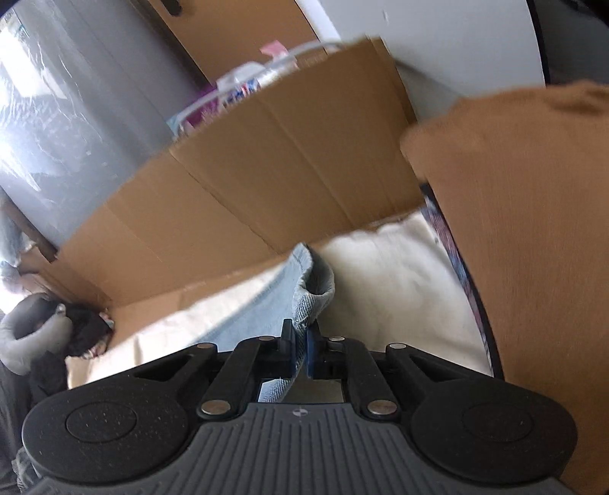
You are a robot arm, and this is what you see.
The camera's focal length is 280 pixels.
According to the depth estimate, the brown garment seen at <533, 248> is 10.7 cm from the camera.
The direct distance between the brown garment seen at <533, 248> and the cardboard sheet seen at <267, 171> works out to 25.6 cm.
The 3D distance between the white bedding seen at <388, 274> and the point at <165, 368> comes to 23.1 cm.
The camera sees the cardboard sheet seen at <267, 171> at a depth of 29.4 cm.
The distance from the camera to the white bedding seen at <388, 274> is 26.7 cm.
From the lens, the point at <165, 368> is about 7.3 cm away.
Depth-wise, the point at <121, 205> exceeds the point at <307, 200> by 4.9 cm.
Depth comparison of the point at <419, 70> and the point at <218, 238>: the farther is the point at <218, 238>.
